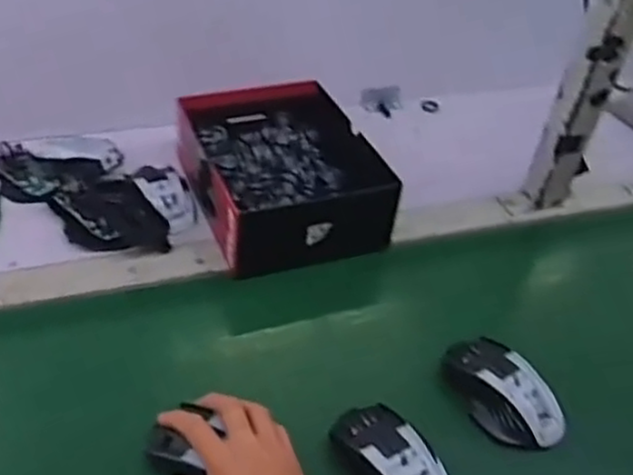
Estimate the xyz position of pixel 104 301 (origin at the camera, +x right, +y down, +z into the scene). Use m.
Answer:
(-0.221, 0.066, 0.737)

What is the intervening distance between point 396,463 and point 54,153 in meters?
0.546

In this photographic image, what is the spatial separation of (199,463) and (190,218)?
12.94 inches

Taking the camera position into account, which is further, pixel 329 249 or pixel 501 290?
pixel 501 290

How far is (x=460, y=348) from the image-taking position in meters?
0.692

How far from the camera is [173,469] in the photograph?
0.557 m

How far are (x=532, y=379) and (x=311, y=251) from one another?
0.830 ft

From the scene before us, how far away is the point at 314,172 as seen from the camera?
88.8 cm

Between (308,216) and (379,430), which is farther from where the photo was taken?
(308,216)

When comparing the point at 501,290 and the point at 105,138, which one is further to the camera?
the point at 501,290

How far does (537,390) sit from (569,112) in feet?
1.089

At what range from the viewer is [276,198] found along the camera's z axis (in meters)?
0.842

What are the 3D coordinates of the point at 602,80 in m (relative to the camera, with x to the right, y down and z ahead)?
(0.296, -0.164, 0.779)

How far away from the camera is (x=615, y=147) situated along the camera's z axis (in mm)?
1076

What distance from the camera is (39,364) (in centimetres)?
68.7

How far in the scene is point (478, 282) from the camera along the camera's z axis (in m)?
1.002

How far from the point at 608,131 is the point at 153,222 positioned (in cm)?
67.9

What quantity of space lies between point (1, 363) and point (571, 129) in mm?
651

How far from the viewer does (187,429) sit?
1.824 feet

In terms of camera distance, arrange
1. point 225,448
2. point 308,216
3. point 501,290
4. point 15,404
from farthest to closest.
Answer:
point 501,290 → point 308,216 → point 15,404 → point 225,448

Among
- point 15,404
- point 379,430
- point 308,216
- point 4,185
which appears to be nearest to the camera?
point 379,430

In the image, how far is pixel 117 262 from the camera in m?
0.747

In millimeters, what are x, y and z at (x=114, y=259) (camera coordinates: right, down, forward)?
(-214, 23, 748)
